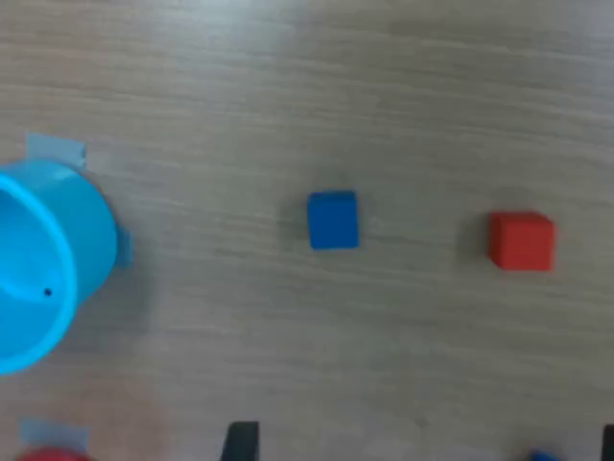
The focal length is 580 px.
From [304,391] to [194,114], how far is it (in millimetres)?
173

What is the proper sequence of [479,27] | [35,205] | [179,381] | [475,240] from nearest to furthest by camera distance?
[35,205]
[479,27]
[475,240]
[179,381]

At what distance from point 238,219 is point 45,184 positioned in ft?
0.33

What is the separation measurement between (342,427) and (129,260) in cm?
16.1

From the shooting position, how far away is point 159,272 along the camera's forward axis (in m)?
0.34

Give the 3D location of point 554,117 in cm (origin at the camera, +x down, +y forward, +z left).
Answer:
(-6.0, 30.7, -12.9)

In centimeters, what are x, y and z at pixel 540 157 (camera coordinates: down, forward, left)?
(-3.9, 31.2, -12.4)

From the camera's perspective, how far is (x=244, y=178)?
0.32 meters

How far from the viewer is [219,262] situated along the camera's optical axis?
0.34 metres

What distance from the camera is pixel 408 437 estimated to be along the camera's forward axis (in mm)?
355

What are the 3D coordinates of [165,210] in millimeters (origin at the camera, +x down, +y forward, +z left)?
(-12, 331, 79)

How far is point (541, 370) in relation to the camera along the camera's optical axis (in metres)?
0.34

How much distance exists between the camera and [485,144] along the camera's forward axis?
1.024 ft

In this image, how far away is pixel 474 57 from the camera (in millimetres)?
303

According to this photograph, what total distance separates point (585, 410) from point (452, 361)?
82 mm

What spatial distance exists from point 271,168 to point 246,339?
10.3 centimetres

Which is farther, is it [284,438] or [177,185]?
[284,438]

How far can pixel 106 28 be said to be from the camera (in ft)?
1.02

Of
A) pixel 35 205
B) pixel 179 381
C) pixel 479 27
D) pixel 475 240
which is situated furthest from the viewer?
pixel 179 381

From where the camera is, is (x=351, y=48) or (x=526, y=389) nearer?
(x=351, y=48)

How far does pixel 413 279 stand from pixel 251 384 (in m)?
0.12

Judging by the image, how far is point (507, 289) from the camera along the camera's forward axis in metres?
0.33

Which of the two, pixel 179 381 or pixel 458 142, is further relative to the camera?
pixel 179 381
